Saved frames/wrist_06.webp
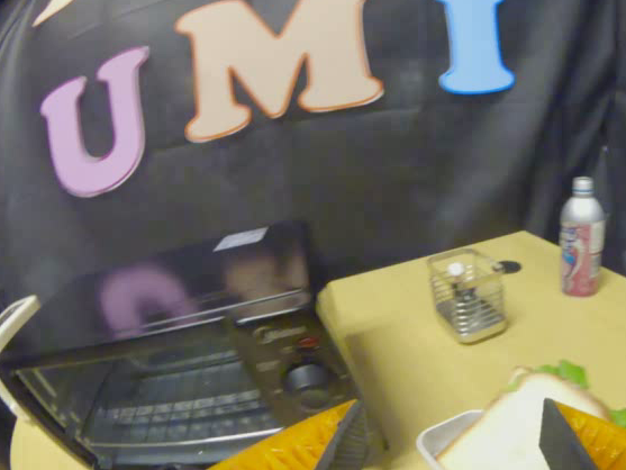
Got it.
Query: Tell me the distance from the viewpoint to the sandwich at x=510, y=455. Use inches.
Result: Roughly 6.6 inches
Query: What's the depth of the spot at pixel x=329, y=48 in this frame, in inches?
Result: Roughly 23.6 inches
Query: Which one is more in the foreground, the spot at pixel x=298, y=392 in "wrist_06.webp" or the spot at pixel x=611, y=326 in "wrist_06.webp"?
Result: The spot at pixel x=298, y=392 in "wrist_06.webp"
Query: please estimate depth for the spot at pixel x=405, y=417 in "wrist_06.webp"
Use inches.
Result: Roughly 12.3 inches
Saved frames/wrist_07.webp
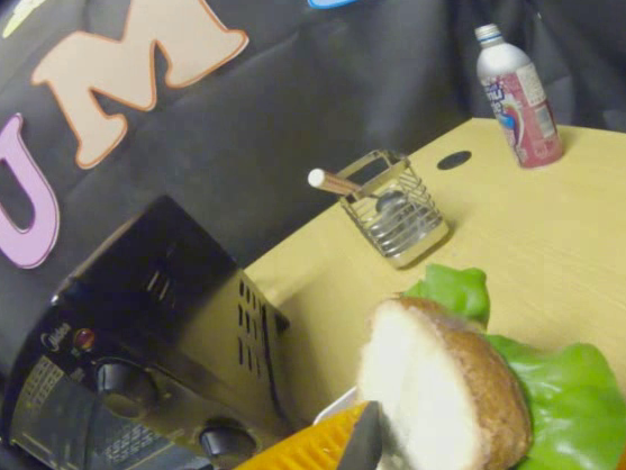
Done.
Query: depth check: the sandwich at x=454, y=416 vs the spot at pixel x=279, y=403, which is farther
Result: The spot at pixel x=279, y=403
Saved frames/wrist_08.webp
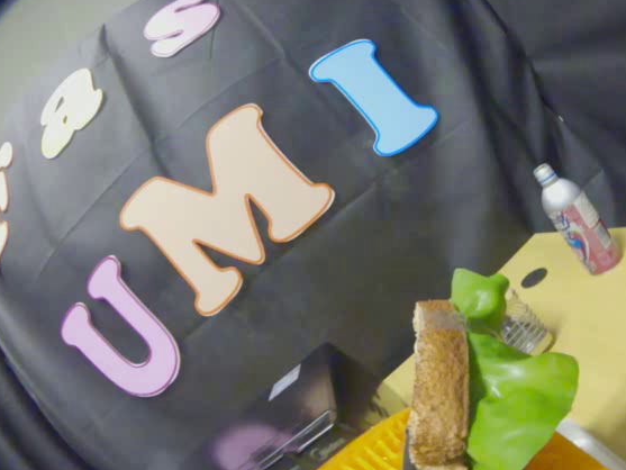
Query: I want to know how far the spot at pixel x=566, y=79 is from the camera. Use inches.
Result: Roughly 25.4 inches
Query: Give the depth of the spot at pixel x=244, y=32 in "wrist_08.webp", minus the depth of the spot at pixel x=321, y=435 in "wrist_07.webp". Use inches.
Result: 25.1 inches
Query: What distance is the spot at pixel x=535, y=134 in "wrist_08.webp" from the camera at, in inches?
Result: Roughly 29.1 inches
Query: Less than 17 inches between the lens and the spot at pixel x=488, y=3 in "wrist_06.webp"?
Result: No
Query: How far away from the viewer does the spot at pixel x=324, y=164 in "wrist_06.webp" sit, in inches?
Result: Roughly 26.3 inches
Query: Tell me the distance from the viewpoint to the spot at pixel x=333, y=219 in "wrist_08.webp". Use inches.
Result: Roughly 27.9 inches
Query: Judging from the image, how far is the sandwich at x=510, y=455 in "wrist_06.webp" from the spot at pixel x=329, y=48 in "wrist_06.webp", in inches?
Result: Roughly 27.7 inches
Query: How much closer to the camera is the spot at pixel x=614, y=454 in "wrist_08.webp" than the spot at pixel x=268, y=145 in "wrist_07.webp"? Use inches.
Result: 17.9 inches
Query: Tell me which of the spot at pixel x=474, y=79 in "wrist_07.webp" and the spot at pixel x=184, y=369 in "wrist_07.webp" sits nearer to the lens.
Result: The spot at pixel x=184, y=369 in "wrist_07.webp"
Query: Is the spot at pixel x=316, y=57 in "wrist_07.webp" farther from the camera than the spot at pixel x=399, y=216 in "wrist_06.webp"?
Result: No
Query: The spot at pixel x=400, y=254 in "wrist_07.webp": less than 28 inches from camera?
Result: Yes
